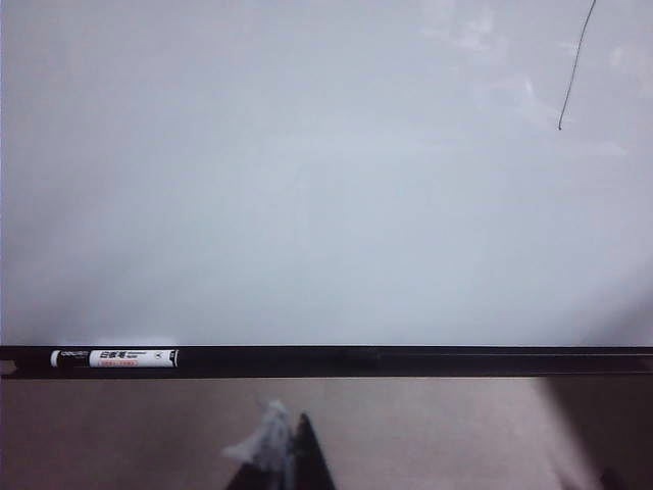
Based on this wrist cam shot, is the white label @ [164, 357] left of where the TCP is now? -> yes
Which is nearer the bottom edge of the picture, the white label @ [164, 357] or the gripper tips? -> The gripper tips are nearer the bottom of the picture than the white label @ [164, 357].
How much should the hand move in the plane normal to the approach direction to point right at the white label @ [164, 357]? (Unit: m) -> The sideways and vertical offset from the gripper's axis to the white label @ [164, 357] is 0.148 meters to the left and 0.214 meters down.
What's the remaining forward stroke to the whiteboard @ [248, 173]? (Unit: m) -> Close to 0.289 meters.
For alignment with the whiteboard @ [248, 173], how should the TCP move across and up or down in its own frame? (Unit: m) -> In the tool frame, pointing the fingers straight at the whiteboard @ [248, 173] calls for a shift of 0.063 meters to the left and 0.050 meters down.
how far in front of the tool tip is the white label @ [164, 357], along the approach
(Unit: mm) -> About 255 millimeters, forward only.
